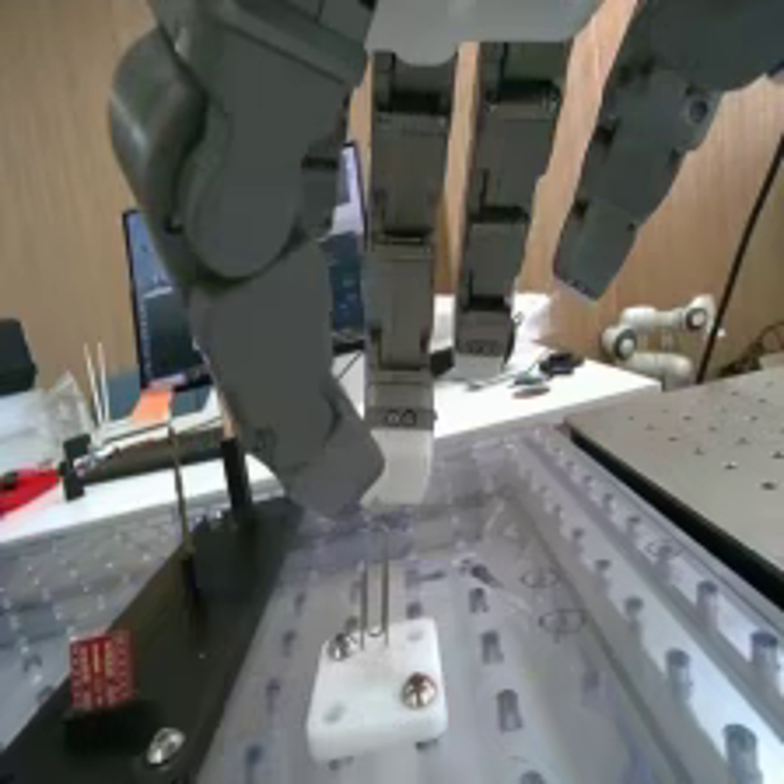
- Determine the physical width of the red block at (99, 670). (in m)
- Probably around 0.019 m.
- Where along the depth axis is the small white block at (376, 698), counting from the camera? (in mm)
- That's 137 mm.
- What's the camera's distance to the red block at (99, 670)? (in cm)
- The red block at (99, 670) sits about 15.0 cm away.
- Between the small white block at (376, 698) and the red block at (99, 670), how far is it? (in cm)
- Around 8.9 cm.
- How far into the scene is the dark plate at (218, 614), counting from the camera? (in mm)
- Roughly 198 mm.
